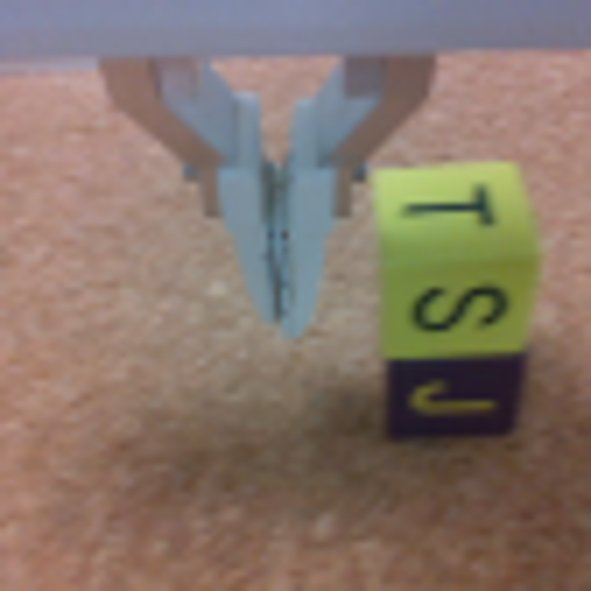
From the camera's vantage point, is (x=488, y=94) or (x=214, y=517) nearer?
(x=214, y=517)

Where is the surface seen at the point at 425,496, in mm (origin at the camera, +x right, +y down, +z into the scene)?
(34, 56, 208)

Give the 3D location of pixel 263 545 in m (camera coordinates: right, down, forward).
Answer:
(-0.011, 0.068, 0.202)

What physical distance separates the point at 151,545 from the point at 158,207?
0.15m

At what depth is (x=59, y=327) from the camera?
264 mm

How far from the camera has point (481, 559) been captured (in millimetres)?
194

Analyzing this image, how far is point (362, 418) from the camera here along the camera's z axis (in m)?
0.23

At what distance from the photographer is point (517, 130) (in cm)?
32.4

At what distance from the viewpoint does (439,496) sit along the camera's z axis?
8.18 inches

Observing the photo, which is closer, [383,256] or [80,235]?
[383,256]

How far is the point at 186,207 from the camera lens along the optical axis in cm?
30.2

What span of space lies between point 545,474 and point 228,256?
136 mm

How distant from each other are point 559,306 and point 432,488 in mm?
84

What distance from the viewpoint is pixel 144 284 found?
0.900ft

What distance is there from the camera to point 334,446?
221 millimetres

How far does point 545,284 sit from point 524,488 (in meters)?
0.08

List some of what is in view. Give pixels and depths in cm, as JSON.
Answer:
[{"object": "yellow block", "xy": [453, 249], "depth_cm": 18.0}]

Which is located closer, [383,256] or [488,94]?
[383,256]
